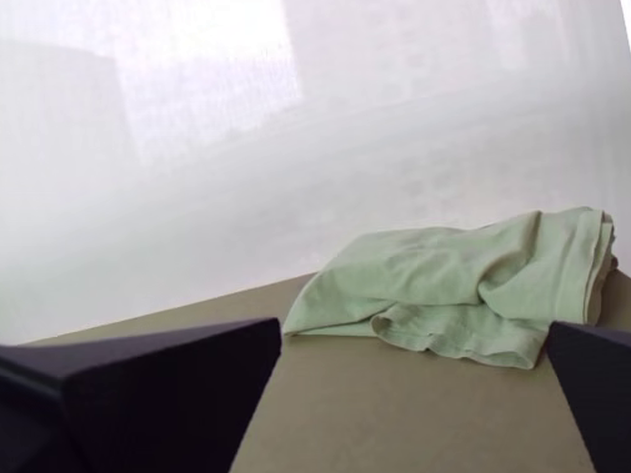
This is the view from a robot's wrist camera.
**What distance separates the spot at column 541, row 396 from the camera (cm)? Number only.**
23.7

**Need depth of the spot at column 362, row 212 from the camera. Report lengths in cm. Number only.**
59.3

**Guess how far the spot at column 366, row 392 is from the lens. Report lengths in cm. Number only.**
30.9

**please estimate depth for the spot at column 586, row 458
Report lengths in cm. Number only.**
17.6

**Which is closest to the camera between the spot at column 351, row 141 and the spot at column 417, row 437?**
spot at column 417, row 437

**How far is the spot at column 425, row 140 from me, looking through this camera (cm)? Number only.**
56.2

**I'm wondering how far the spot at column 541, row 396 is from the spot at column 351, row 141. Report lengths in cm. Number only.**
41.7

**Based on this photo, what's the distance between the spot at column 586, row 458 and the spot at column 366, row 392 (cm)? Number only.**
16.9

